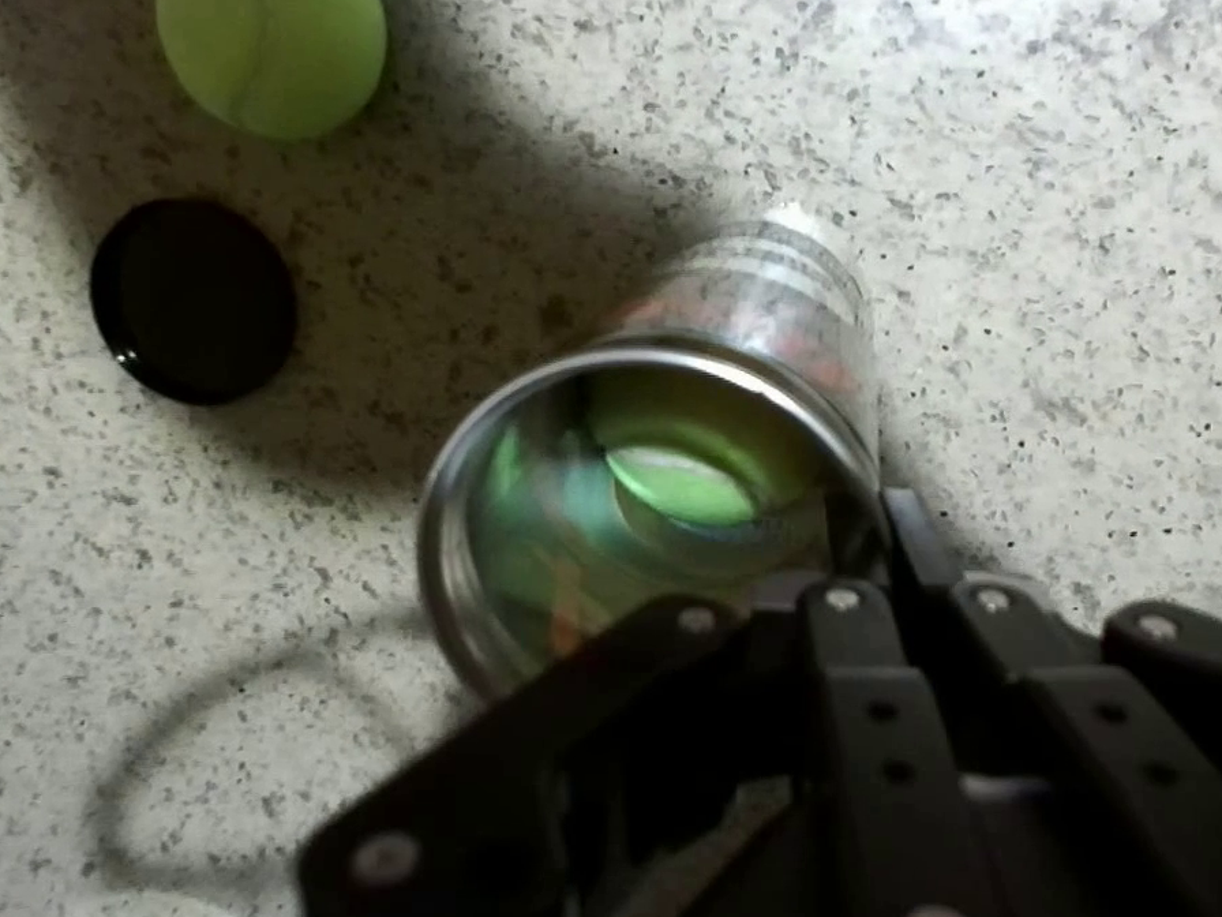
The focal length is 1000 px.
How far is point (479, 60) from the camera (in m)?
0.350
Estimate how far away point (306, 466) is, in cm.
39.9
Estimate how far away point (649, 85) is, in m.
0.346
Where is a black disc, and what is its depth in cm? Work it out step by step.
Pixel: (194, 303)
Edge pixels: (90, 302), (296, 302)
Size in pixels = 296 - 90 = 206 px
Physical size: about 7.8 cm
Depth = focal length * physical size / size in pixels = 1000 * 7.8 / 206 = 37.9 cm
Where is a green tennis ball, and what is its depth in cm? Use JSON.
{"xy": [272, 42], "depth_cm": 29.6}
